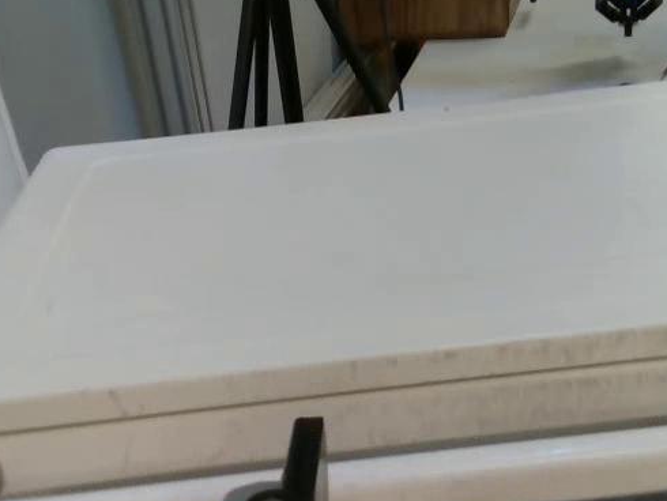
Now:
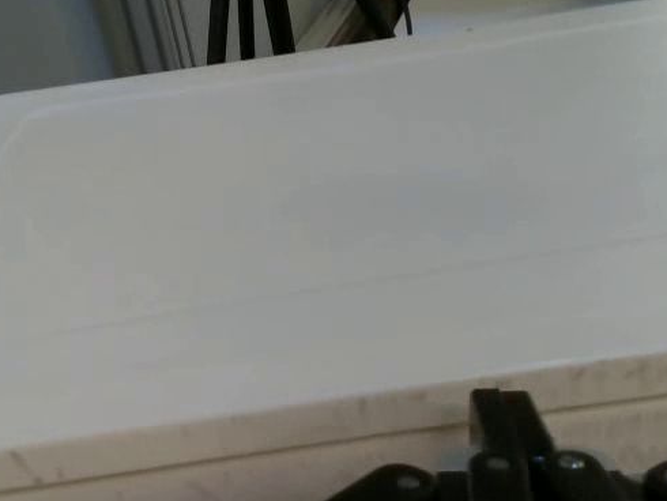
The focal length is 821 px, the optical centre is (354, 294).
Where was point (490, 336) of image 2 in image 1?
[444, 325]
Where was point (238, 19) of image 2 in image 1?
[255, 90]
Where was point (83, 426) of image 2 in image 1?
[159, 376]
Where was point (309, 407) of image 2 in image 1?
[316, 367]
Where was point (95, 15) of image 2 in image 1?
[127, 81]
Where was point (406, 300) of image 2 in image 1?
[387, 301]
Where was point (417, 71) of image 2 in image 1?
[404, 140]
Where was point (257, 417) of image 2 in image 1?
[280, 372]
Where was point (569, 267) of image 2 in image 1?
[504, 283]
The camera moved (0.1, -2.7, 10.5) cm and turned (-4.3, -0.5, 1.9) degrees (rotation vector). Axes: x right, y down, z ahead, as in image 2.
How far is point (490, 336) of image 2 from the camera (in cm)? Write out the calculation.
Same point in image 1: (444, 325)
Lens distortion: small
Without the rotation = (444, 325) rotated by (4.3, 0.5, -1.9) degrees = (451, 260)
Parallax in y = 260 − 336 = -76 px
Pixels from centre = 260 − 294 = -34 px
Depth = (focal length × move down − pixels from centre × move ahead) / parallax = (821 × (-2.7) − (-34) × 10.5) / (-76) = (-2216.7 − (-357)) / (-76) = -1859.7 / (-76) = 24.5 cm
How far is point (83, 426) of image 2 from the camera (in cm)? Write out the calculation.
Same point in image 1: (159, 376)
Lens distortion: small
Without the rotation = (159, 376) rotated by (4.3, 0.5, -1.9) degrees = (169, 320)
Parallax in y = 320 − 426 = -106 px
Pixels from centre = 320 − 294 = 26 px
Depth = (focal length × move down − pixels from centre × move ahead) / parallax = (821 × (-2.7) − 26 × 10.5) / (-106) = (-2216.7 − 273) / (-106) = -2489.7 / (-106) = 23.5 cm
